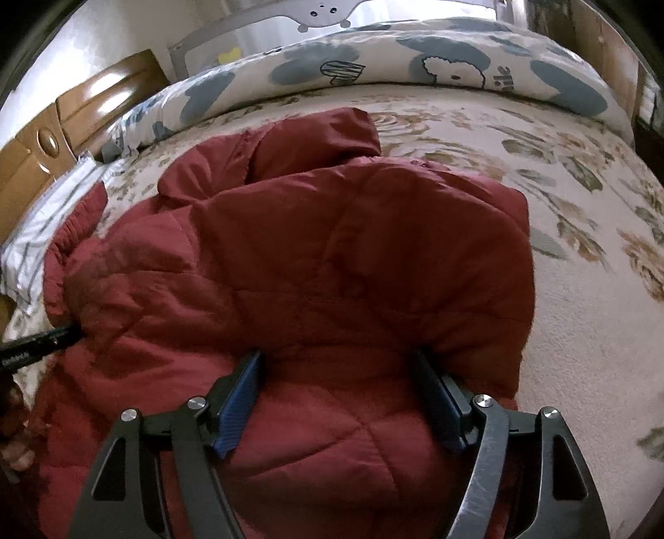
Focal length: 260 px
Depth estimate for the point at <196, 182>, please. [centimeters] About 20.5 cm
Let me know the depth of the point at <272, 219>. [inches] About 4.3 in
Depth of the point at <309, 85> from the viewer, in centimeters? About 45.1 cm
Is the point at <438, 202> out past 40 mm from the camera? Yes
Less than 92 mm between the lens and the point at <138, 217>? No
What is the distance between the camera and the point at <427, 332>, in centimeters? About 10.2 cm
